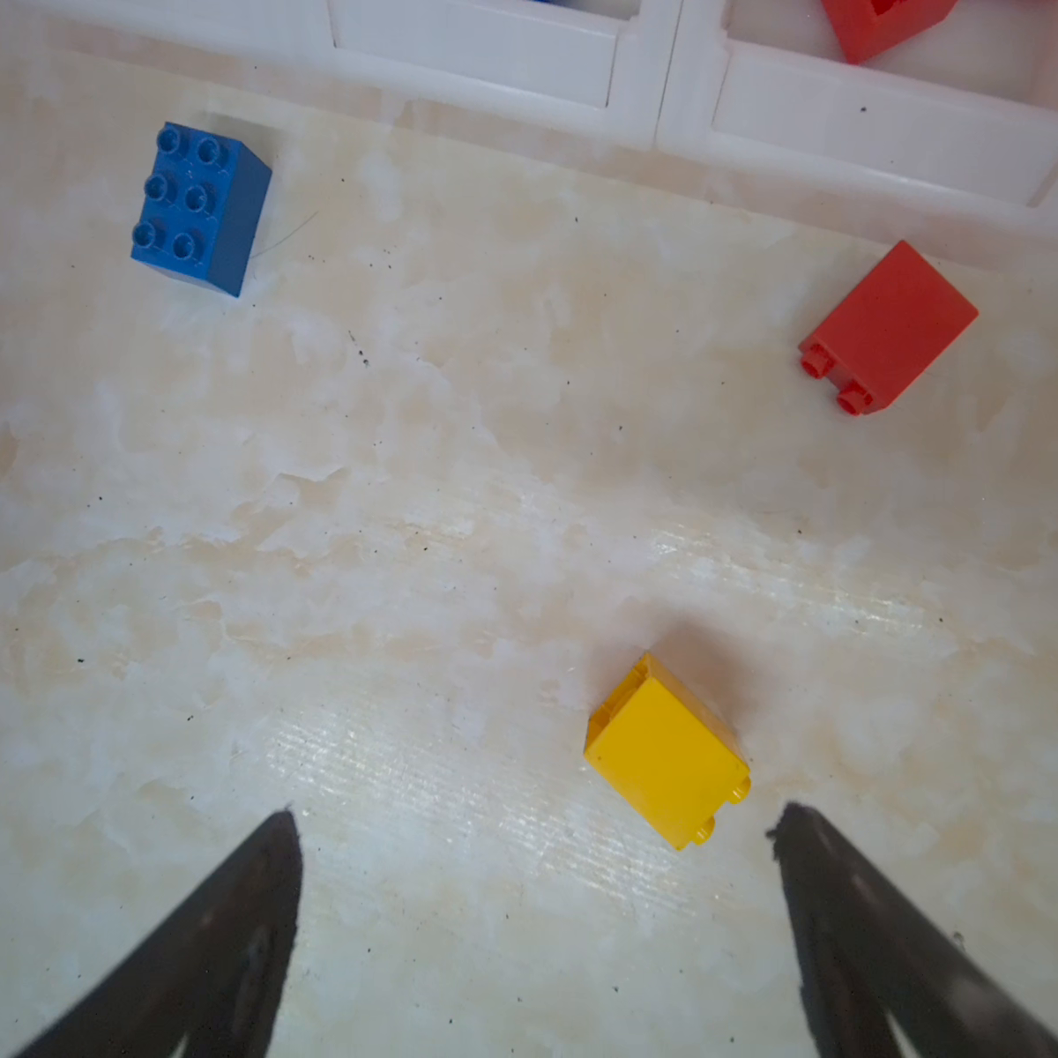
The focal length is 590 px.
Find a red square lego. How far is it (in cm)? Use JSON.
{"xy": [886, 327], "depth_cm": 18.4}
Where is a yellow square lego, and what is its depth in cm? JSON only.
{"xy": [668, 750], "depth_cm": 17.6}
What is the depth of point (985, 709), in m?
0.193
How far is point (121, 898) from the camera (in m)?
0.236
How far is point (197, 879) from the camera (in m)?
0.231
